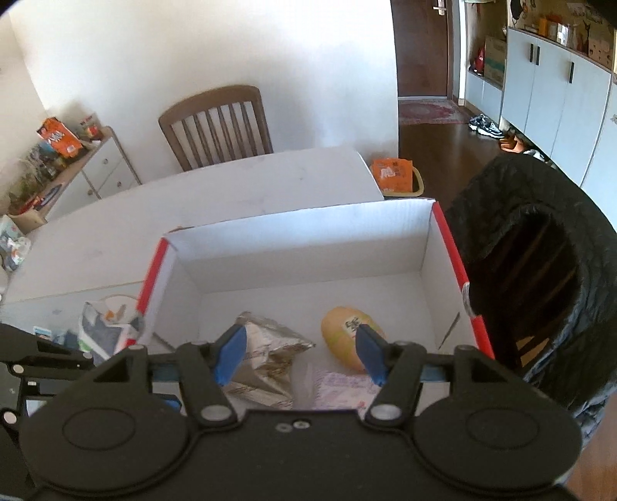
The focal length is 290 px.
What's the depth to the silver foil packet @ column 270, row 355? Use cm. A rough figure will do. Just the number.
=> 24
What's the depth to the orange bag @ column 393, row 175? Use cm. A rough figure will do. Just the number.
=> 114
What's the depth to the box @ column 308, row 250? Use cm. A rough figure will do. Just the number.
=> 29
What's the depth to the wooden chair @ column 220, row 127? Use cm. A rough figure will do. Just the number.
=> 109
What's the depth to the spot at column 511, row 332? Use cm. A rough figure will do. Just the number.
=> 51
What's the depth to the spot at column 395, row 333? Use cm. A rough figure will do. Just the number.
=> 28
